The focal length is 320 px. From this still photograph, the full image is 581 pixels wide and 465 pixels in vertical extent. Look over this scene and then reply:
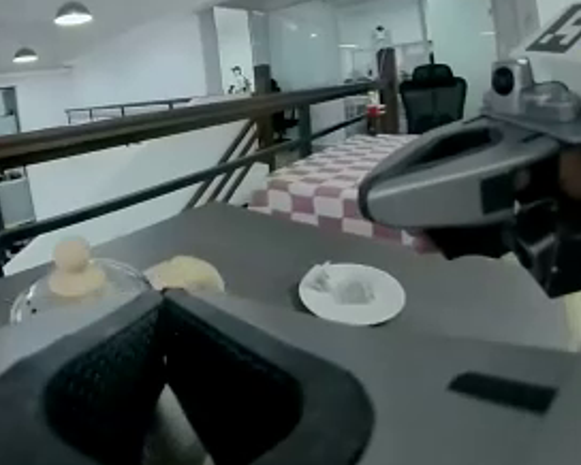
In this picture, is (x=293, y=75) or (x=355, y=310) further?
(x=293, y=75)

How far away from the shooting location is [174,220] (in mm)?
805

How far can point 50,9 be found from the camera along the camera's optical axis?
3.69 meters

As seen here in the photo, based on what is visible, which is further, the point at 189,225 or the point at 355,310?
the point at 189,225

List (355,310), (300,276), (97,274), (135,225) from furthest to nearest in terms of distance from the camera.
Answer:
(135,225), (300,276), (355,310), (97,274)

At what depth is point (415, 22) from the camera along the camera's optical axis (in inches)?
156.04

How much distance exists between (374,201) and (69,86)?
284.92 inches

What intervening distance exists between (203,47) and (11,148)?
395.6 cm

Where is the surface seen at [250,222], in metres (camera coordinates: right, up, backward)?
(-0.093, 0.022, -0.807)

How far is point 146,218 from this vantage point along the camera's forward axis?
2.55 m

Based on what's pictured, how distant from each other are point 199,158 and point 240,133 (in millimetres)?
682

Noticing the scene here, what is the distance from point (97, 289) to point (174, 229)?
23.87 inches

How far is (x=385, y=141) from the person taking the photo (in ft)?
5.47

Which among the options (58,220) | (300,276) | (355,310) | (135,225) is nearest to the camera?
(355,310)

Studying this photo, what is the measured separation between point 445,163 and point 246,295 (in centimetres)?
41.8

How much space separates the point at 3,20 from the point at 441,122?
6971 mm

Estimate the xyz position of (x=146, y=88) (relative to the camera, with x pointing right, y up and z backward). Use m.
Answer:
(-2.194, 2.248, -4.393)

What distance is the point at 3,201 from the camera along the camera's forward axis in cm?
529.1

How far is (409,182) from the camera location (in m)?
0.18

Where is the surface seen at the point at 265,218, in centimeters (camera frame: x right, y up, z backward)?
(-5.9, 3.3, -83.1)

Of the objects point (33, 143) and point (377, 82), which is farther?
point (377, 82)

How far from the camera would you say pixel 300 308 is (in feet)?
1.71

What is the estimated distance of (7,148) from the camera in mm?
482
